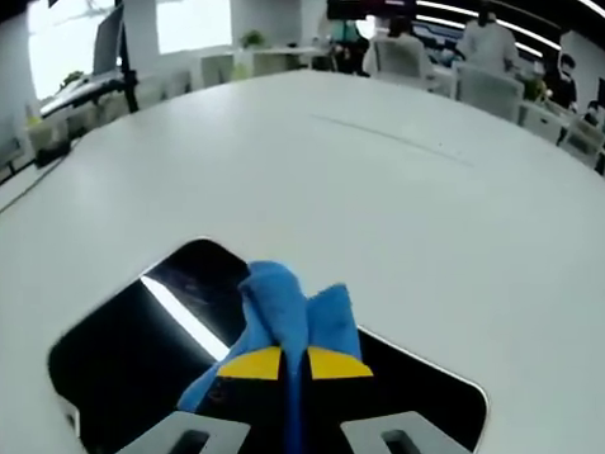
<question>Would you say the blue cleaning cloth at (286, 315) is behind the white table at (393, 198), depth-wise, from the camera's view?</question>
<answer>no</answer>
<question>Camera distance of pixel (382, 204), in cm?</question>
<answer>24.1</answer>
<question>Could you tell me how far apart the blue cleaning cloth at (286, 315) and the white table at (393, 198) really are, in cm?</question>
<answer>17.7</answer>
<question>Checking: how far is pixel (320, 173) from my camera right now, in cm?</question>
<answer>28.2</answer>
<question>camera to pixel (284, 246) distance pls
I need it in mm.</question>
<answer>196</answer>
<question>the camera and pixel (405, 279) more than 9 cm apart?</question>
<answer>yes</answer>
